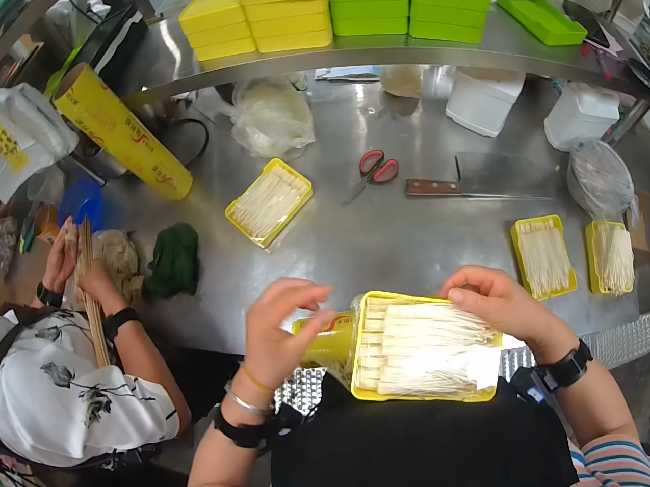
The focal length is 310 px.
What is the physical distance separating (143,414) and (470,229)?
25.86 inches

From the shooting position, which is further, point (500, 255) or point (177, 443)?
point (500, 255)

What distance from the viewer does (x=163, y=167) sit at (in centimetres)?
61.0

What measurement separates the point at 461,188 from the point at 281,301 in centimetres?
47.0

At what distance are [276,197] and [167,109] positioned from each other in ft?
1.728

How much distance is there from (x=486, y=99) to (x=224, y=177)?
2.047 ft

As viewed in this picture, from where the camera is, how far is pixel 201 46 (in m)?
0.410

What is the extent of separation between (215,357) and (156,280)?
217 millimetres

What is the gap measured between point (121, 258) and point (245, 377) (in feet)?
1.718

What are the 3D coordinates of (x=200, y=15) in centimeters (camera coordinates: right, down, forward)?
(-19.9, -33.7, 35.2)

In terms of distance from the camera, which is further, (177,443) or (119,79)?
(119,79)

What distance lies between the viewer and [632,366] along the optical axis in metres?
0.870

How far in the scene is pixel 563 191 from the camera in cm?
57.9

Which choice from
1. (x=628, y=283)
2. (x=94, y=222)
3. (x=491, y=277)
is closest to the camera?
(x=491, y=277)

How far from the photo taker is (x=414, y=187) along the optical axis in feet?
2.018

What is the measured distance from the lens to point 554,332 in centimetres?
26.3

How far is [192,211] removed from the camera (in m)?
0.740

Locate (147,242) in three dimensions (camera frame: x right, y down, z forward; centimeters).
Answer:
(-45.0, 0.2, 70.1)

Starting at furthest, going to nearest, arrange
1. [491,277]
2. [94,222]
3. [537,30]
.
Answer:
[94,222], [537,30], [491,277]

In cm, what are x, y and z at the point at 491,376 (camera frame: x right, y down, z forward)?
(18.5, 15.5, 29.7)

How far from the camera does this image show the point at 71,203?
29.26 inches

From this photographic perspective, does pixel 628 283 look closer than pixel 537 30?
No

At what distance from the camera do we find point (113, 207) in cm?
72.3
